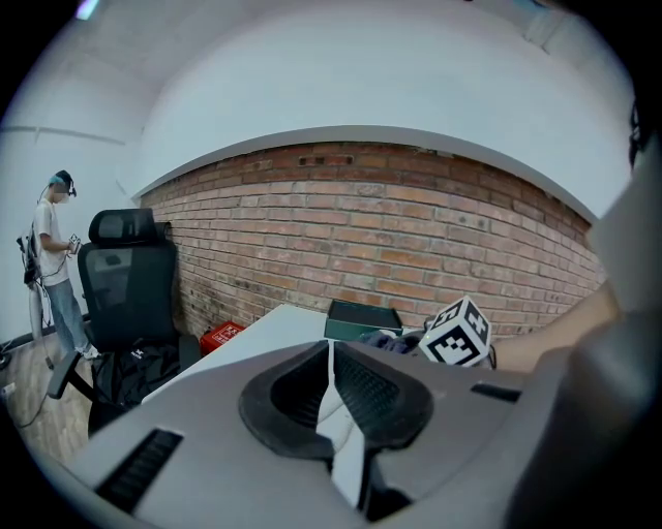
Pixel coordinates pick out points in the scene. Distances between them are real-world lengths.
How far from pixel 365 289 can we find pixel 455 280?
0.354 m

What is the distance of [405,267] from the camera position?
0.545m

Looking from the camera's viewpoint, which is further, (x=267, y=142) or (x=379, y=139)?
(x=267, y=142)

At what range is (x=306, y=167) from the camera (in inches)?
22.96

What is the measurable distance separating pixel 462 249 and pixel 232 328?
3.782 ft

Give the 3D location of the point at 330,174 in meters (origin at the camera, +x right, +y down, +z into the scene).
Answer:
(-0.003, -0.356, 0.565)

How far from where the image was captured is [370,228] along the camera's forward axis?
1.839ft

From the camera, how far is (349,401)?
0.084 m

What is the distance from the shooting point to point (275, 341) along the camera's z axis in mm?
434

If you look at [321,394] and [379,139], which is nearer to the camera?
[321,394]

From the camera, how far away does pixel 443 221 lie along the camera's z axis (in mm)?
489

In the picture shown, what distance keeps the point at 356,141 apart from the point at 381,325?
688mm

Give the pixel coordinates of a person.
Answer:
(53,259)

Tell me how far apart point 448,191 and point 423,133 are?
0.229m

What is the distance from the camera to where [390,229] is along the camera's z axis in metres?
0.541

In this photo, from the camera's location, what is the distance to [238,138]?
48.8 cm

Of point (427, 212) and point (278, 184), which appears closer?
point (427, 212)

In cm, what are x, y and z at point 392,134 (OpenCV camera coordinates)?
(19.8, -42.0, 40.1)
